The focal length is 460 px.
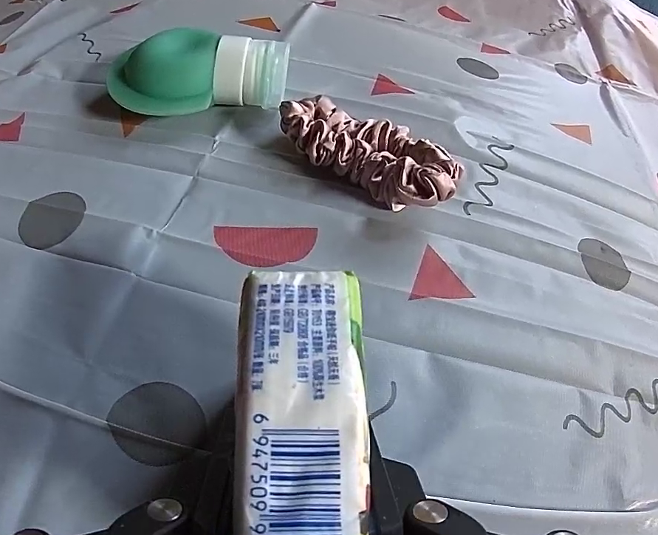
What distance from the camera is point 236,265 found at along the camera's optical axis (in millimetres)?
158

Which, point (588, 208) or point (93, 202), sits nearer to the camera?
point (93, 202)

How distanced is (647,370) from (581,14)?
384 millimetres

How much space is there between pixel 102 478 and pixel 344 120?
0.571 feet

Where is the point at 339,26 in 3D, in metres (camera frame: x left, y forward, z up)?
(-0.010, 0.300, 0.177)

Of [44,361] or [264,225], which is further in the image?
[264,225]

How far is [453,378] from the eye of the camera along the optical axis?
0.466 feet

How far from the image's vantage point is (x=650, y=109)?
291 millimetres

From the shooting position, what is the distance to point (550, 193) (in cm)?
20.9

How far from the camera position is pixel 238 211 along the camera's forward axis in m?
0.174

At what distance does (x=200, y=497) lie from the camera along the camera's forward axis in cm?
7.8

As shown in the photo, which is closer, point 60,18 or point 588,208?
point 588,208

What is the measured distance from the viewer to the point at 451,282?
166 millimetres

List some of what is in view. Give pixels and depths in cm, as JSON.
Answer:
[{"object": "tissue pack", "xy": [301, 366], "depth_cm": 8.4}, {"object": "green squeeze bottle", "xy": [187, 75], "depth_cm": 18.9}, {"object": "pink scrunchie", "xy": [371, 152], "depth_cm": 18.7}]

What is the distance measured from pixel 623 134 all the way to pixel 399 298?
0.239 metres

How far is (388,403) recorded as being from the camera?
0.440 feet

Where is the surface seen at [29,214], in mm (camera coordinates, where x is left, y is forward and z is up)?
(124, 159, 25)

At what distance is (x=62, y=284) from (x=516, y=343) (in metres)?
0.165
